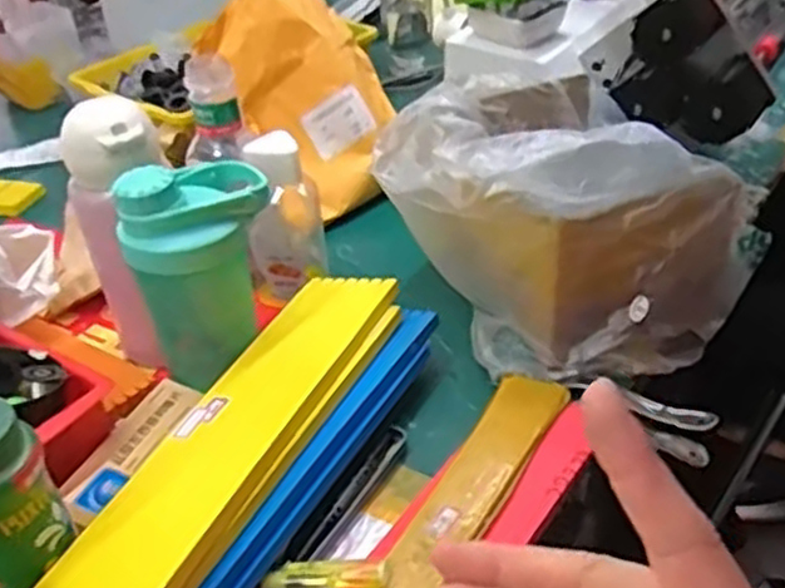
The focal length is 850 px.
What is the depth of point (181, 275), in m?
0.59
